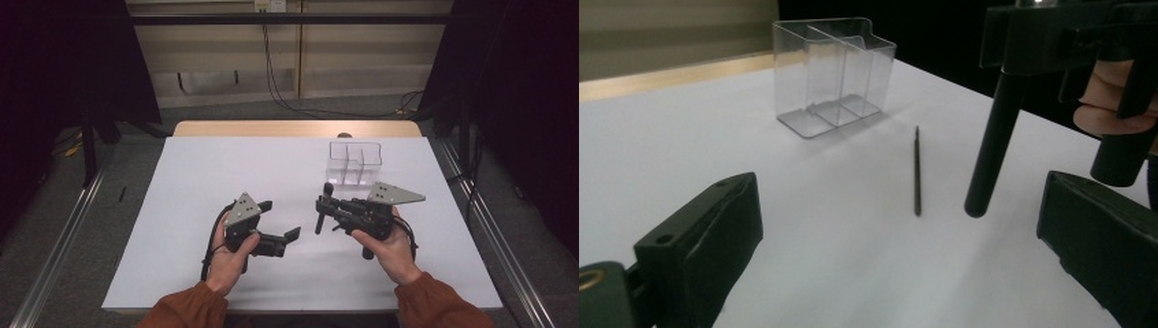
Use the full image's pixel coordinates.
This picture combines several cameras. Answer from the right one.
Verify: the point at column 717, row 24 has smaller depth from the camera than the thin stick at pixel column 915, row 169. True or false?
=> false
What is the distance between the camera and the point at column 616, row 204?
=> 20.4 centimetres
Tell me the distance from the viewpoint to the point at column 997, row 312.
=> 18.7 centimetres
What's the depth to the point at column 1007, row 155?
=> 34.8 centimetres
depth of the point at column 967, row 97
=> 47.0 centimetres
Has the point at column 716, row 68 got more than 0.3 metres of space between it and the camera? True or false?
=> true
